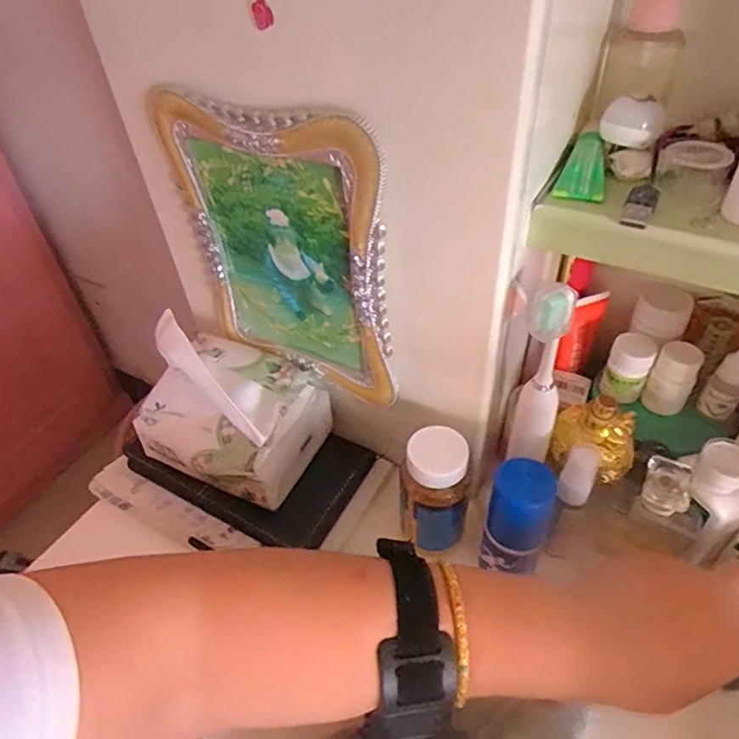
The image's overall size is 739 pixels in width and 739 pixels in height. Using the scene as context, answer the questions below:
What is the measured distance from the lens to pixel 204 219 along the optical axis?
357 mm

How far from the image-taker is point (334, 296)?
0.346 metres

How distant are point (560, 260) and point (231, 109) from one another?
0.257 m

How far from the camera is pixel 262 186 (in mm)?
314

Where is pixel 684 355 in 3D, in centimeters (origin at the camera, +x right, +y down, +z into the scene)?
(21.2, -0.9, 37.3)

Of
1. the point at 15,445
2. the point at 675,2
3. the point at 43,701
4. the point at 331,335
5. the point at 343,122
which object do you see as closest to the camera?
the point at 43,701

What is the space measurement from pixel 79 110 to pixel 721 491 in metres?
0.532

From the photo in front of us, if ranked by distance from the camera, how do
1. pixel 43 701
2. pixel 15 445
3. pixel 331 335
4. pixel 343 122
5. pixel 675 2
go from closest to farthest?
pixel 43 701 < pixel 343 122 < pixel 675 2 < pixel 331 335 < pixel 15 445

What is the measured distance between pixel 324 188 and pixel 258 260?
89 mm

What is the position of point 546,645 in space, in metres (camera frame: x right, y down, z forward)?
(0.085, 0.133, 0.270)

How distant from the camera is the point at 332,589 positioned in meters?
0.260

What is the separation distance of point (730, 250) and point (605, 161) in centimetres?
8.2

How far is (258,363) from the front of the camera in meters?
0.398

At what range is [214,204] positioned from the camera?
34.7cm

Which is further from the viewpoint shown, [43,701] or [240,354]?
[240,354]

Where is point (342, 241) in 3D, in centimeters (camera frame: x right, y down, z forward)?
(-1.6, -7.3, 31.1)

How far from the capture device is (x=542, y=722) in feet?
0.973

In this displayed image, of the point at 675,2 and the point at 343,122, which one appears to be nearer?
the point at 343,122

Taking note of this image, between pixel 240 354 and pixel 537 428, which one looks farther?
pixel 240 354

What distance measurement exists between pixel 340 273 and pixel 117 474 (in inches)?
10.43

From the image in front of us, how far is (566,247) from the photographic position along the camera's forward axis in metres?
0.292

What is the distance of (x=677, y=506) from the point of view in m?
0.331

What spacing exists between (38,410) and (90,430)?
5.84 inches
